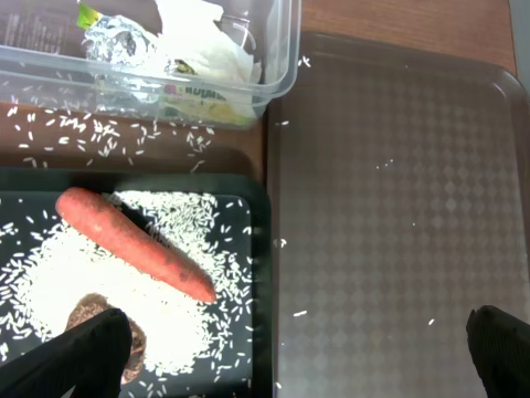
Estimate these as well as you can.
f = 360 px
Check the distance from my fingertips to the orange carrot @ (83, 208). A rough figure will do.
About 22 cm
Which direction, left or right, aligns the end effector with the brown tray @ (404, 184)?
Right
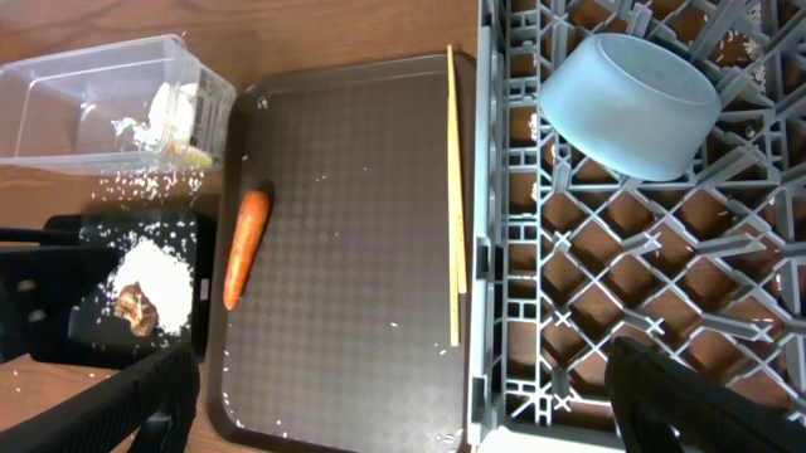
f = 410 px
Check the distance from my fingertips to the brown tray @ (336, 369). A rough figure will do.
About 34 cm
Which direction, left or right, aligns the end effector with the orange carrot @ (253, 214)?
Left
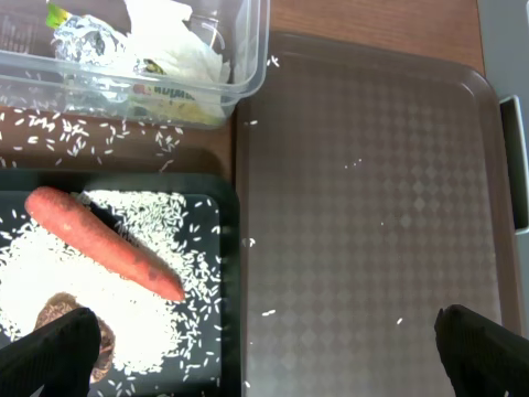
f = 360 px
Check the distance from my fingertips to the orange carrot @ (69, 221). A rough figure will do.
About 21 cm
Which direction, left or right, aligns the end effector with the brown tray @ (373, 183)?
Right
